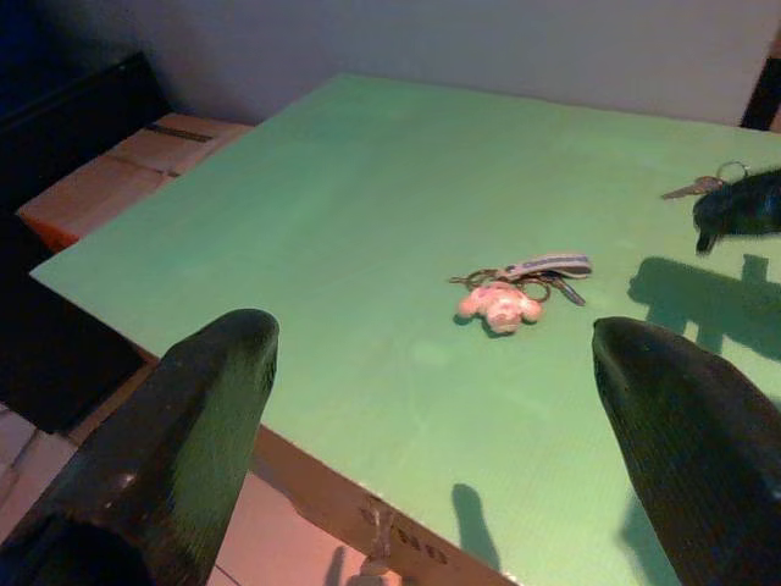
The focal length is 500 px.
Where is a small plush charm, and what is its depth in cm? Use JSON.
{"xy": [497, 299], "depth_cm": 33.2}
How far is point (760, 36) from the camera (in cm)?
41.8
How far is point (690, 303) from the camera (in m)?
0.327
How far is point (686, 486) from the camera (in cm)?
7.0
